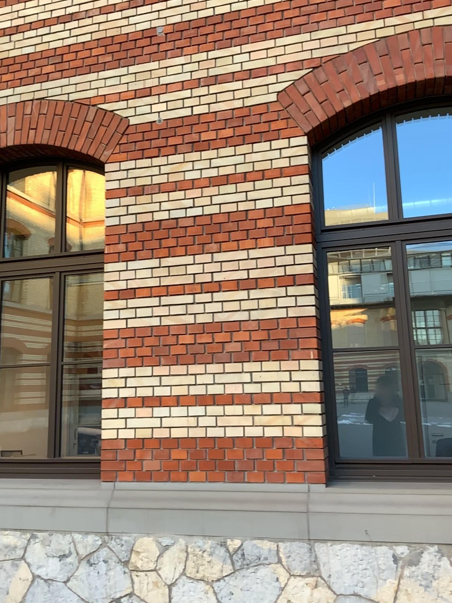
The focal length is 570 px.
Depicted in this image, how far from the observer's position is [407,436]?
3711 mm

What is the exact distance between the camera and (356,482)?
3.56m

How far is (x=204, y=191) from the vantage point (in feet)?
13.4

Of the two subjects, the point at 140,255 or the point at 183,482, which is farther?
the point at 140,255

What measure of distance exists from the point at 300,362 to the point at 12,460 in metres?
2.46

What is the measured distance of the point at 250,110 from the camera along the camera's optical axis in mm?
4073

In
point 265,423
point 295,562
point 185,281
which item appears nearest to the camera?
point 295,562

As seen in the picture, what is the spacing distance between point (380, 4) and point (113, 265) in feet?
8.76

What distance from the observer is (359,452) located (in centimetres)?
379

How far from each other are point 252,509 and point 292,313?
126 cm

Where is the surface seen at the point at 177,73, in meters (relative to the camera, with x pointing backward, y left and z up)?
(-4.32, 0.37, 1.75)

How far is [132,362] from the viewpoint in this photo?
4053mm

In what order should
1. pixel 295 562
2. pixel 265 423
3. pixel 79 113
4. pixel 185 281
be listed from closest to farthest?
1. pixel 295 562
2. pixel 265 423
3. pixel 185 281
4. pixel 79 113

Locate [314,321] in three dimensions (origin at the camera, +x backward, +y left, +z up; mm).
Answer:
(-3760, -584, -135)

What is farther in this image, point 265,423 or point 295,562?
point 265,423

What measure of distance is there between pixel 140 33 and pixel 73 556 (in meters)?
3.92

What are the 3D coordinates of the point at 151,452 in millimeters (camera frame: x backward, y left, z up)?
(-3920, 512, -1033)

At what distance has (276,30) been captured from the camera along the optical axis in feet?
13.5

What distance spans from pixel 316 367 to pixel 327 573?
1.22 metres

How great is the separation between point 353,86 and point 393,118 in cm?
40

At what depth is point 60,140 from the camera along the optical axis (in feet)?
14.9

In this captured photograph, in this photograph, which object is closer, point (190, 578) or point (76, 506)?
point (190, 578)

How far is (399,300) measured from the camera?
12.6 ft
